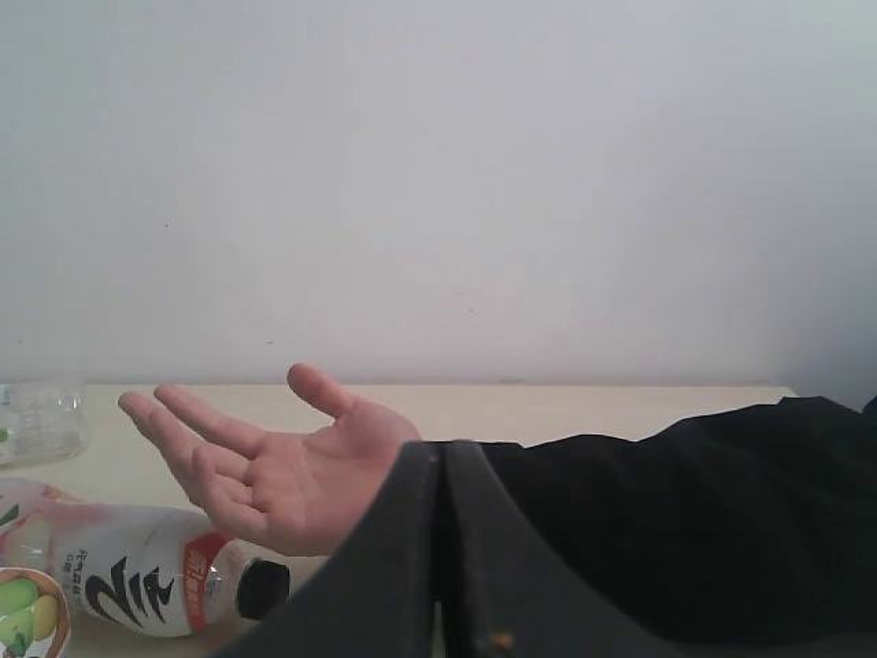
Q1. My camera shows the bottle seen at <151, 569>; should I move up or down in this frame to point straight at it? Reply in plain English.
A1. Nudge it down.

Q2. Is the bottle seen at <151, 569> leftward or rightward of the gripper? Reply in plain English.
A2. My answer: left.

